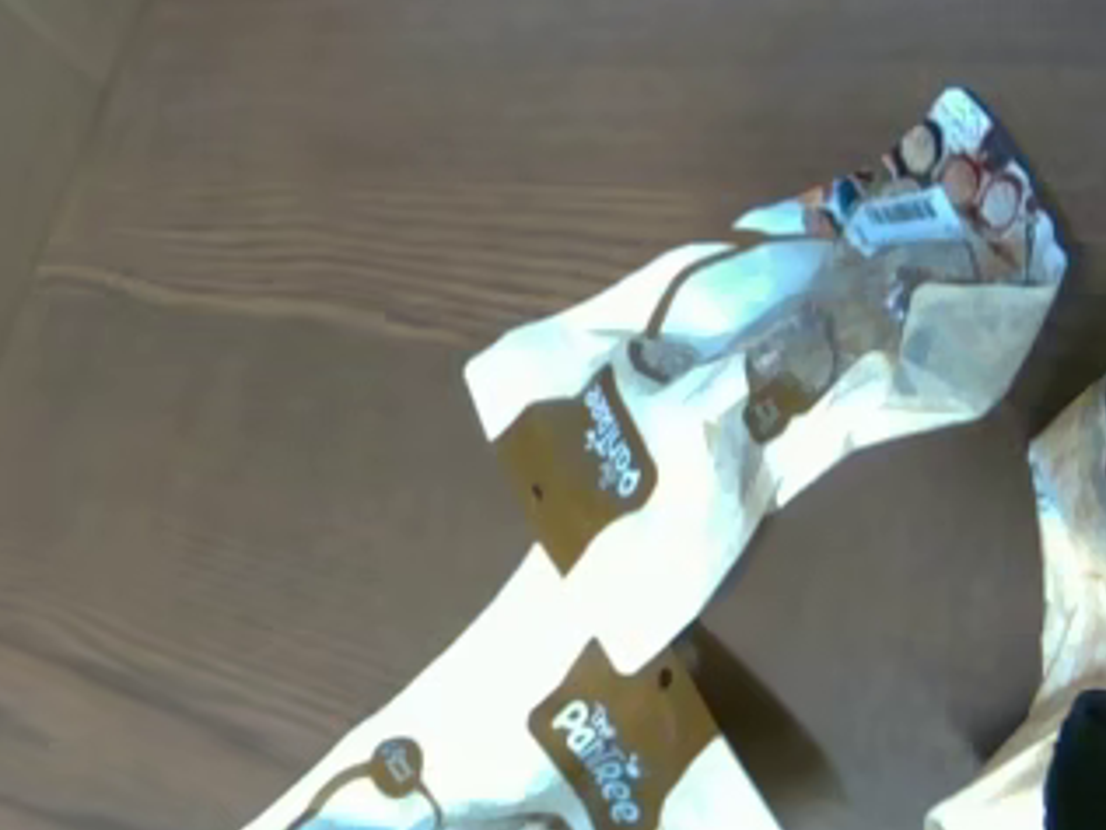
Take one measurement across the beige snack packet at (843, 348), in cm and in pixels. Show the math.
Actual size ≈ 20.7 cm
Opposite edges: (533, 521), (1053, 232)
Size in the image = sqrt((1053 - 533)^2 + (521 - 232)^2) = 595 px
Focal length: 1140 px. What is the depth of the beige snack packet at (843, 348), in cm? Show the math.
Depth = focal length * actual size / size in the image = 1140 * 20.7 / 595 = 39.7 cm
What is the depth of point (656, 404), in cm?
40.9
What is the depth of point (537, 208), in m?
0.521
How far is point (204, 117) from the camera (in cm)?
65.1
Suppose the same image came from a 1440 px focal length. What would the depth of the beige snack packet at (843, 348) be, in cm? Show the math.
Depth = focal length * actual size / size in the image = 1440 * 20.7 / 595 = 50.1 cm
